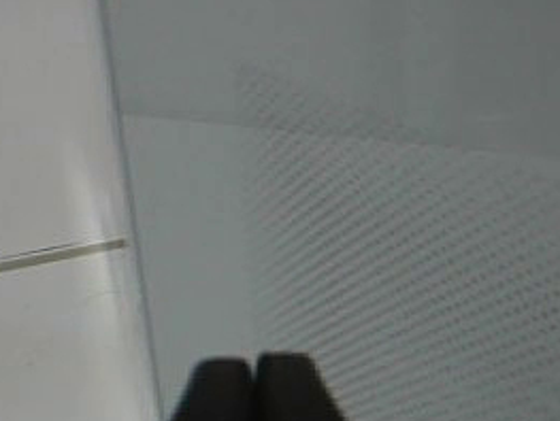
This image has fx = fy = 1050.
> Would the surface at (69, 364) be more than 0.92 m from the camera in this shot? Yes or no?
No
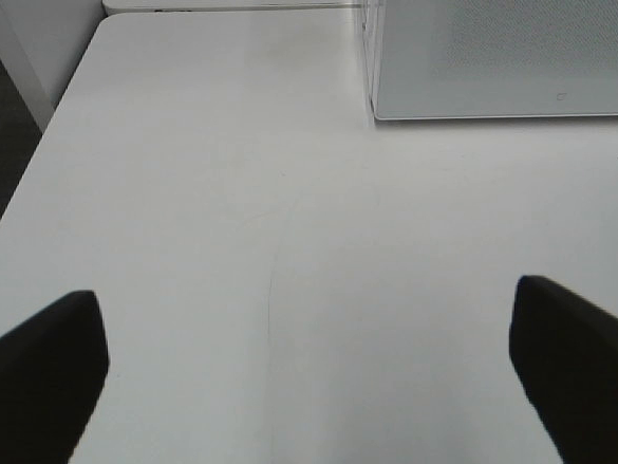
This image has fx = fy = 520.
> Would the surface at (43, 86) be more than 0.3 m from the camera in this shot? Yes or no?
Yes
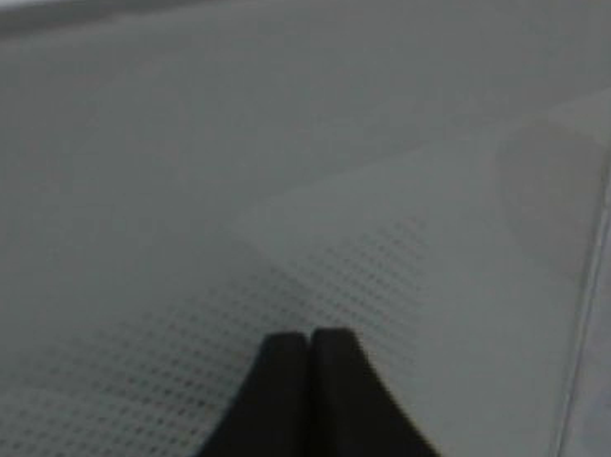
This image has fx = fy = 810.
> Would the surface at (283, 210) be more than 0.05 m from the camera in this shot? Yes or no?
Yes
